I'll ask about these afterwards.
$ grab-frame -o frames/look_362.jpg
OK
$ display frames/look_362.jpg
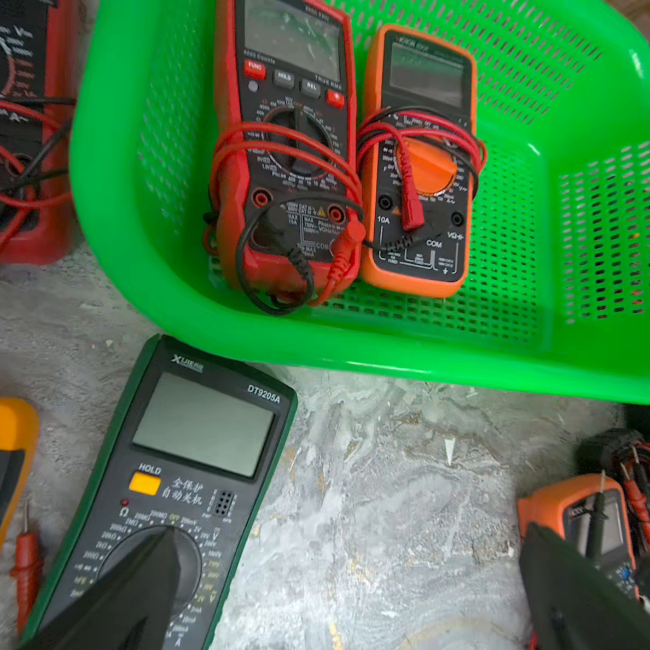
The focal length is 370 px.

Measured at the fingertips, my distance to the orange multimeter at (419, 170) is 0.212 metres.
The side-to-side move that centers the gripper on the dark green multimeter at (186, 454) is 0.081 metres left.
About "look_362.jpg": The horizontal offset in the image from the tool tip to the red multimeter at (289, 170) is 0.030 metres left.
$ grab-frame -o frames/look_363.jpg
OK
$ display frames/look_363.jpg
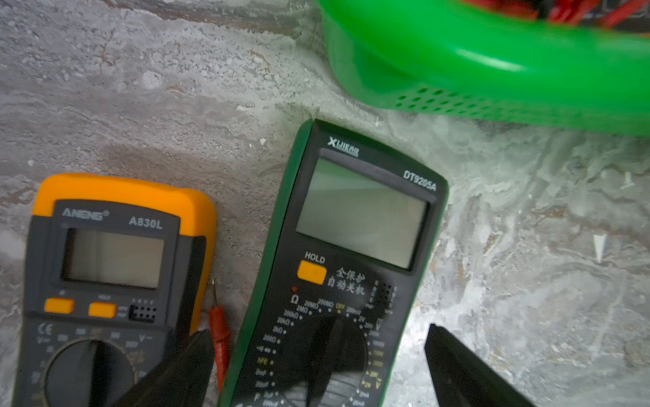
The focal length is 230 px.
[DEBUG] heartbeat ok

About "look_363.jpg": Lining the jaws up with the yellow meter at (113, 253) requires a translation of 0.090 metres left and 0.027 metres up.
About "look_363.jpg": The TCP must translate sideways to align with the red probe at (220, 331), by 0.053 metres left.
